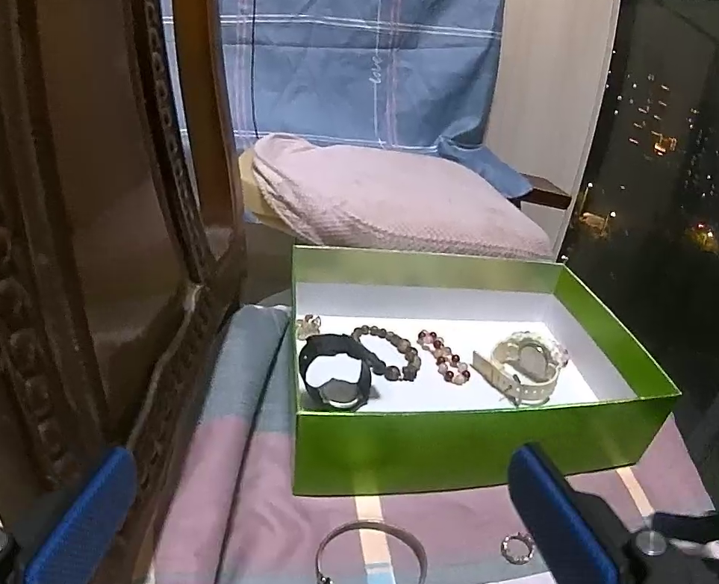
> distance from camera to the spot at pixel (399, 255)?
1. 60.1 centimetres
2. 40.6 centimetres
2. 40.6 centimetres
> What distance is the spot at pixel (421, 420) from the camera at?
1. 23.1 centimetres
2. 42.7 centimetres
1. 23.1 centimetres
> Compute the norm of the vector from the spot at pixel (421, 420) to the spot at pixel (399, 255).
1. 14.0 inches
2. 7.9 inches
2. 7.9 inches
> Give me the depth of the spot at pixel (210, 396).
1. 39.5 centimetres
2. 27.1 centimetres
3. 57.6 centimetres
2. 27.1 centimetres
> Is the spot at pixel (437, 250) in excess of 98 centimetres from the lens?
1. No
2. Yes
1. No
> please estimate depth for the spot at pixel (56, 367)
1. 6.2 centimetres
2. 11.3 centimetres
2. 11.3 centimetres
